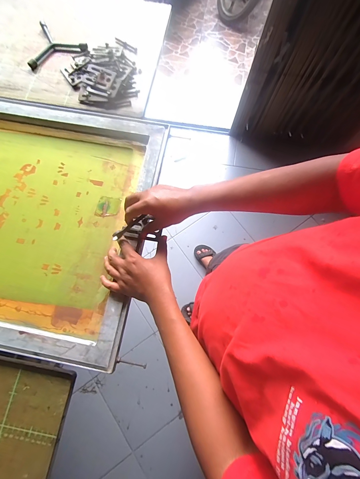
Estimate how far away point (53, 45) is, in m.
0.614
